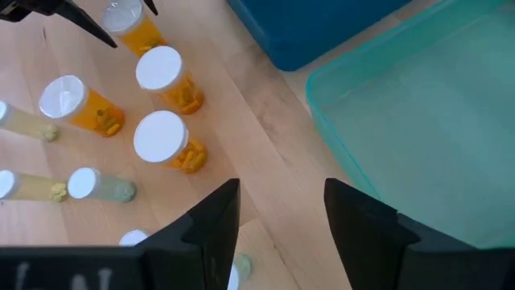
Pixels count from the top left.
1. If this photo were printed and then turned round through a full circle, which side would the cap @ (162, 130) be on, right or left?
Left
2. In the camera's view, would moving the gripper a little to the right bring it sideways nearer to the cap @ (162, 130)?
No
